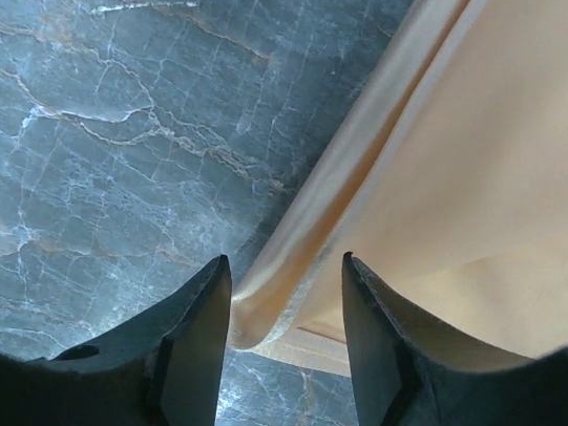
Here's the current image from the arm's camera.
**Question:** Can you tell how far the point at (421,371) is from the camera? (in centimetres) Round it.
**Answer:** 6

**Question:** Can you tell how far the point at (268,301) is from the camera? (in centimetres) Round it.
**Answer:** 18

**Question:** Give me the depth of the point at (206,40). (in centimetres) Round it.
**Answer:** 15

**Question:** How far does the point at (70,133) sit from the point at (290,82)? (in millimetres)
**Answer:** 78

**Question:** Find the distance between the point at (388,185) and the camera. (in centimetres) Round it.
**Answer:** 17

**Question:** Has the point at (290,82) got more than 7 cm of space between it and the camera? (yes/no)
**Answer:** Yes.

